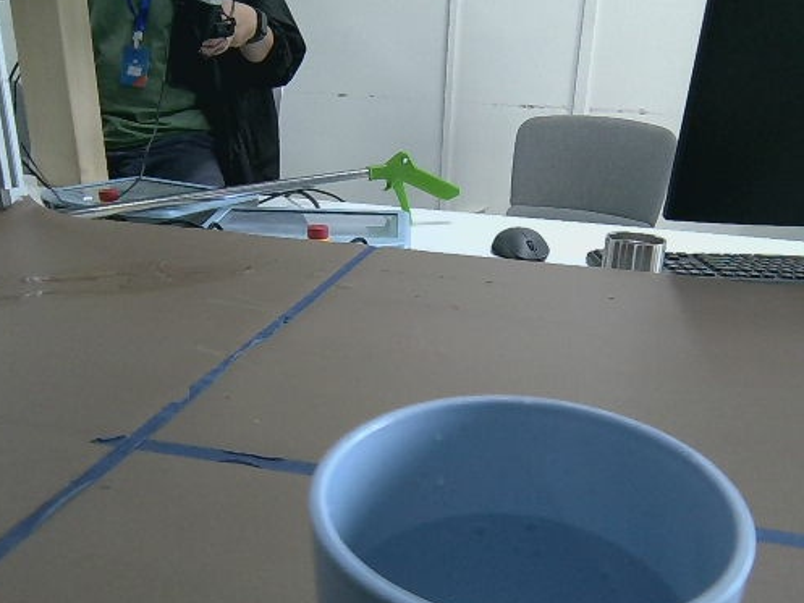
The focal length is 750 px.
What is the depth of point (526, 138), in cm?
201.4
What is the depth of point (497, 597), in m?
0.180
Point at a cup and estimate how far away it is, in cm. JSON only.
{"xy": [534, 563], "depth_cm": 17.8}
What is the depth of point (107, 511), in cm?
30.3
